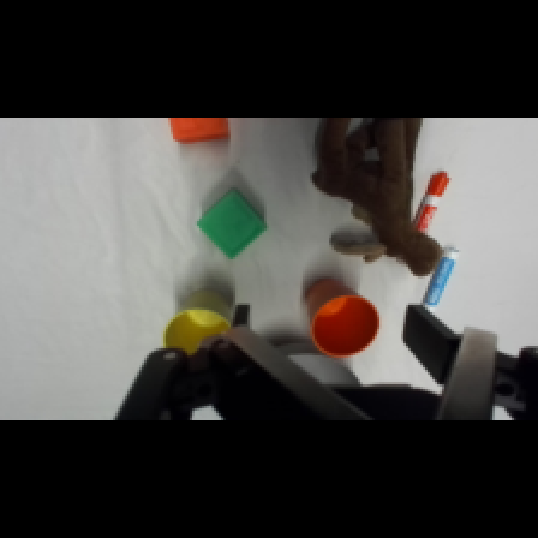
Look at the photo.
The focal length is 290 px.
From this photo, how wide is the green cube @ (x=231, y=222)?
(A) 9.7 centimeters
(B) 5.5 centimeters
B
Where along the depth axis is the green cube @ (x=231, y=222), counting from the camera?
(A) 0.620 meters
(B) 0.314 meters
B
